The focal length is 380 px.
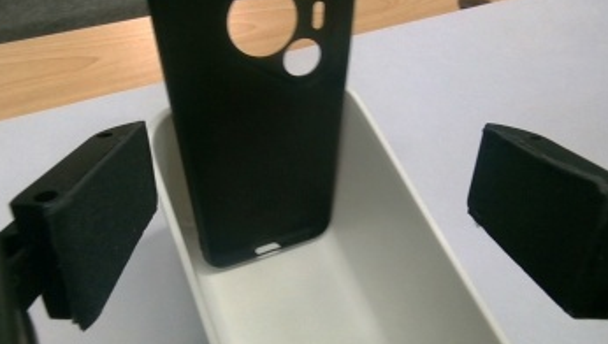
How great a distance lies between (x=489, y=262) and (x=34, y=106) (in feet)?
1.130

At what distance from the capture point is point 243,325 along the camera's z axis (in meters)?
0.207

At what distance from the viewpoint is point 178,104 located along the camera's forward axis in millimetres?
150

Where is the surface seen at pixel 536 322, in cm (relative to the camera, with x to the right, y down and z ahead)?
(14.5, 9.4, 24.1)

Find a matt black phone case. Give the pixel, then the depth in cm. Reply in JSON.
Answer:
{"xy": [253, 114], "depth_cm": 16.9}

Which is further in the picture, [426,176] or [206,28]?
[426,176]

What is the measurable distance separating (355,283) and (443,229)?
3.16 inches

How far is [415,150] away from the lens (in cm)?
29.4

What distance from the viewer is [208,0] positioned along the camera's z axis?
134 millimetres

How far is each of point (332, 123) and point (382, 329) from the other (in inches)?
4.64

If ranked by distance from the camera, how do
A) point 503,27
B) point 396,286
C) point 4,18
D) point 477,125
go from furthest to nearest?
point 4,18 → point 503,27 → point 477,125 → point 396,286

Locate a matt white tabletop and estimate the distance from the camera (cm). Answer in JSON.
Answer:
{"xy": [531, 71], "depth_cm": 36.6}

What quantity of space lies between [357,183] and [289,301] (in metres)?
0.080

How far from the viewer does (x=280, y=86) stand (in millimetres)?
166

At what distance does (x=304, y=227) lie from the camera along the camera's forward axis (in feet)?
0.752

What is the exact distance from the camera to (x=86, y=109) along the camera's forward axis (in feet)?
0.852

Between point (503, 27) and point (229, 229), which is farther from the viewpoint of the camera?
point (503, 27)

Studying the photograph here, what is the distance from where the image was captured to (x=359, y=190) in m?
0.197

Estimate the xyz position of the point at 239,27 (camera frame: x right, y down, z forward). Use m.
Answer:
(-0.060, -0.136, 0.357)
